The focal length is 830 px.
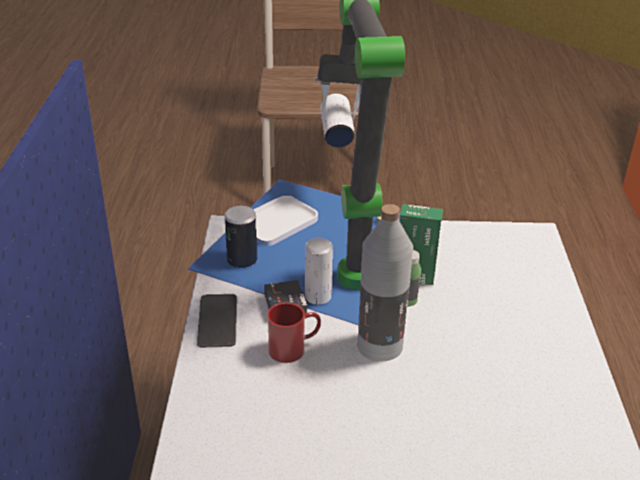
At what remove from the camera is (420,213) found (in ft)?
5.439

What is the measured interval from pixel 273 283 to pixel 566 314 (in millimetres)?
592

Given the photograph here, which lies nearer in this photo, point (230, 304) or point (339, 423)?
point (339, 423)

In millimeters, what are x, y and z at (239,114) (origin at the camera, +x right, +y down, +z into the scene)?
(-389, -607, 4031)

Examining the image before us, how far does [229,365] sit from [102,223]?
0.581 meters

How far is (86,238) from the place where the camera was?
1.802 metres

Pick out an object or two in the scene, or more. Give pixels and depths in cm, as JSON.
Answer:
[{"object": "can", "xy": [241, 237], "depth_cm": 172.1}, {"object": "tray", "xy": [282, 219], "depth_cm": 192.3}]

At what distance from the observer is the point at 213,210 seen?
10.965 ft

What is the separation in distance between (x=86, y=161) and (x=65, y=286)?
0.289 metres

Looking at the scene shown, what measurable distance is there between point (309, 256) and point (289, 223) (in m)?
0.309

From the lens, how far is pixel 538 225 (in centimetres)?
192.9

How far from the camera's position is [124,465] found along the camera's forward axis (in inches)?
86.67

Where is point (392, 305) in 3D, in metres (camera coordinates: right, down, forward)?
(0.128, 0.116, 1.476)

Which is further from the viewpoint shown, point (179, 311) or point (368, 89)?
point (179, 311)

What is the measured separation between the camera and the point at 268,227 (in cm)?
189.5

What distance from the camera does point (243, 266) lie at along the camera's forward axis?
1.765 m

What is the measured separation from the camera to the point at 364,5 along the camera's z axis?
5.245 ft

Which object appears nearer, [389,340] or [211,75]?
[389,340]
